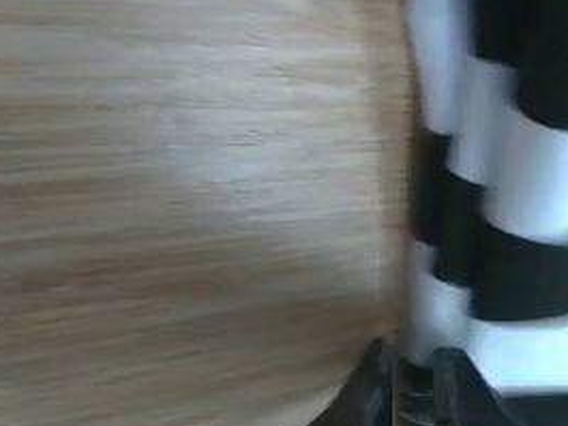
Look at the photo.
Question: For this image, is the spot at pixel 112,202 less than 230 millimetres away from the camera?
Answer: Yes

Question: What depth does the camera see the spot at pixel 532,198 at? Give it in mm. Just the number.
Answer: 125

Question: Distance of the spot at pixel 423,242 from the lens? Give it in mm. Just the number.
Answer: 146

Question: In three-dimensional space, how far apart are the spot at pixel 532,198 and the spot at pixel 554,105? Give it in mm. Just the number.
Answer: 15

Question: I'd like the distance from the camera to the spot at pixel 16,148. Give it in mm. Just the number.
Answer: 115

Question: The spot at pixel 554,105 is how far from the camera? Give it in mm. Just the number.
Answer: 119

